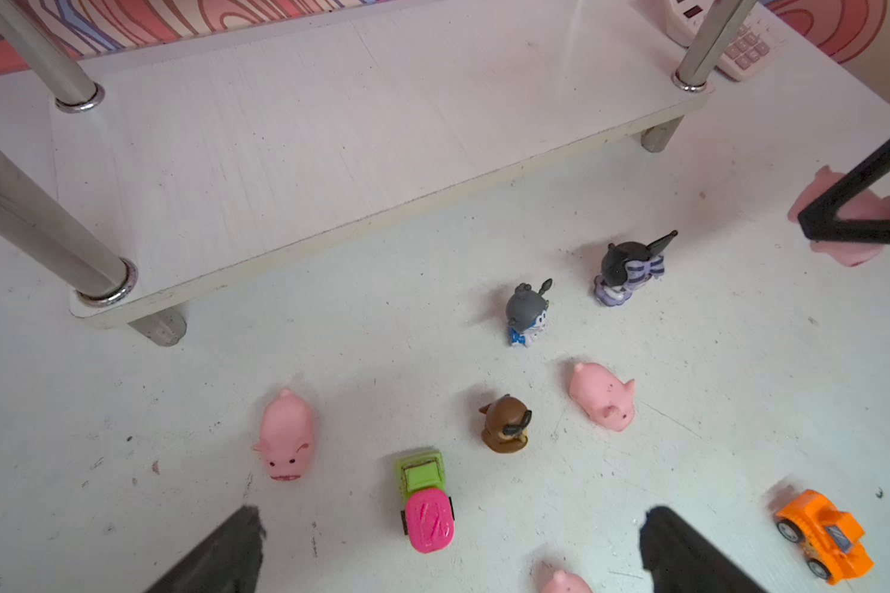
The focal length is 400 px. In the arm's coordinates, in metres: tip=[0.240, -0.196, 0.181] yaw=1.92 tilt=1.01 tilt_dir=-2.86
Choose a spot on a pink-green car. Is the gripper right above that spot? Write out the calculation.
Pink-green car: at (425, 506)
Going straight down, the gripper lands at: (423, 546)
Gap right in the picture: about 0.000 m
Gap up in the picture: about 0.018 m
Picture right, in the arm's axes = (cos(yaw), sin(yaw)) = (cos(1.92), sin(1.92)) = (-0.342, 0.940)
Picture up, in the arm's axes = (-sin(yaw), cos(yaw)) = (-0.940, -0.342)
Move = gap right * picture right + gap up * picture up = 0.000 * (-0.342, 0.940) + 0.018 * (-0.940, -0.342) = (-0.017, -0.006) m
New position = tip + move = (0.240, -0.196) + (-0.017, -0.006) = (0.223, -0.202) m
Distance to move = sqrt((-0.017)^2 + (-0.006)^2) = 0.018 m
Lined up (within 0.02 m)? 0.018 < 0.02, so yes
